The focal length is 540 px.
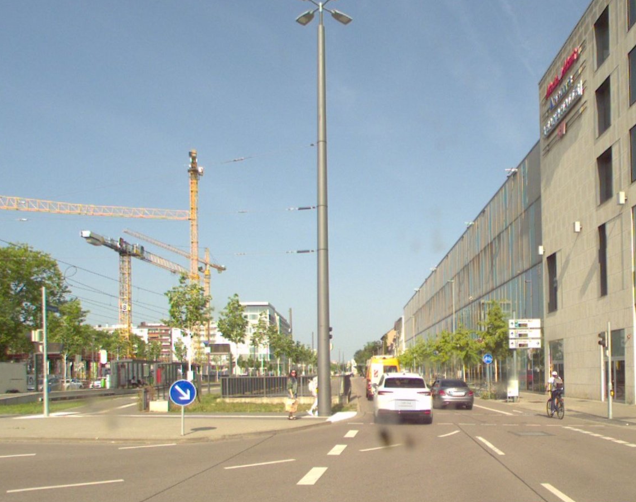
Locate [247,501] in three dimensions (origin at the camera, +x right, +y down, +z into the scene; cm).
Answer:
(-88, 308, 652)

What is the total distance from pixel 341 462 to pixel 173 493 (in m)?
3.27

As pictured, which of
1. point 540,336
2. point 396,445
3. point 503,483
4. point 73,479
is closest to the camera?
point 503,483

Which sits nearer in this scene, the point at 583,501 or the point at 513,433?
the point at 583,501

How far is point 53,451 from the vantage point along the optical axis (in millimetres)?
11562

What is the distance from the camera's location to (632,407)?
70.2 feet

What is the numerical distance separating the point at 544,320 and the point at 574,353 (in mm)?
5381

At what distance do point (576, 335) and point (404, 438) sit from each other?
21.0m

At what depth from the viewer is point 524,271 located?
39705mm

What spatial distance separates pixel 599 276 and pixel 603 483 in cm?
2282

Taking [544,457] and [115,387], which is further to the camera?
[115,387]

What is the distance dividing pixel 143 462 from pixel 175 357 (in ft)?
224

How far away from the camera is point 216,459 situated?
1007 cm

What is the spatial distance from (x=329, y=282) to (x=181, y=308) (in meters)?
8.59

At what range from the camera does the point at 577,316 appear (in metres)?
29.1

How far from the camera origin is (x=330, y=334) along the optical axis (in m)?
19.3

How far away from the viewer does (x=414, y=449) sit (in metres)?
10.8

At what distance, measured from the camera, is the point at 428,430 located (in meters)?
14.1

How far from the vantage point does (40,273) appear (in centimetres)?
7416

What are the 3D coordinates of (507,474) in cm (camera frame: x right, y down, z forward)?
(299, 343, 772)

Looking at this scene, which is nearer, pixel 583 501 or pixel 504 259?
pixel 583 501

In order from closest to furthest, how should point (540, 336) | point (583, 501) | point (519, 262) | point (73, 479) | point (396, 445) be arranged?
point (583, 501), point (73, 479), point (396, 445), point (540, 336), point (519, 262)

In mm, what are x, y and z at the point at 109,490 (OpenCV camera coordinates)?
(-2905, 3323, 7636)
